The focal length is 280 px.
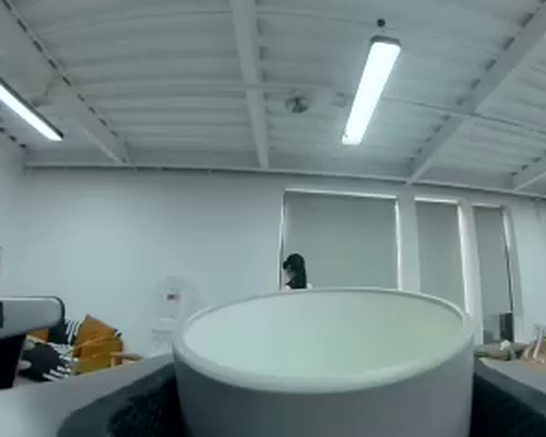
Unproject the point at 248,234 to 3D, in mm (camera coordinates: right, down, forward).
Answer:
(-328, 213, 3821)

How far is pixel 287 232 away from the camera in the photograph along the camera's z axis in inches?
155.03

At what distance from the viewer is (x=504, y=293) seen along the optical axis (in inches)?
139.68

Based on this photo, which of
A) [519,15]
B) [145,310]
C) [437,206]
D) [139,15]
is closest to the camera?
[519,15]

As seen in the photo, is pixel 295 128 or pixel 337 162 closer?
pixel 295 128

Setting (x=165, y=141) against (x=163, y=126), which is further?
(x=165, y=141)

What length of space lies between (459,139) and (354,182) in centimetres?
161.3

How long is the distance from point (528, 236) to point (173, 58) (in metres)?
5.715

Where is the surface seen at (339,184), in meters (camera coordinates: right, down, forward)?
(0.972, -0.508, 4.017)

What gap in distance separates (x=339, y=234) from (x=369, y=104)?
7.146 feet

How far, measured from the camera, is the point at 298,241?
3.903 metres

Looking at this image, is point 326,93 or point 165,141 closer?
point 326,93

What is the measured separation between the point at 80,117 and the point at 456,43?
3.898 m

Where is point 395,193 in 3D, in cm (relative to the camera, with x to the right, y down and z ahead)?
(183.7, -38.4, 395.3)

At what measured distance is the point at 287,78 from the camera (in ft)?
8.100

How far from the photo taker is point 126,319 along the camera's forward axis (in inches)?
139.58

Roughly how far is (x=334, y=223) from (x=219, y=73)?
248.0 cm

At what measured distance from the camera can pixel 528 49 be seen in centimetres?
134.9

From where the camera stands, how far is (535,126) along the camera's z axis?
7.624 ft

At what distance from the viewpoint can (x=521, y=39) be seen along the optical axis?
55.35 inches

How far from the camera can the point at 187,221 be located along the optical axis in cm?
388.9

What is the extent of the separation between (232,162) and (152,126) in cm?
112.5

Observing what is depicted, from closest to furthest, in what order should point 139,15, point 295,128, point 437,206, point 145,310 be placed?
point 139,15 → point 295,128 → point 145,310 → point 437,206
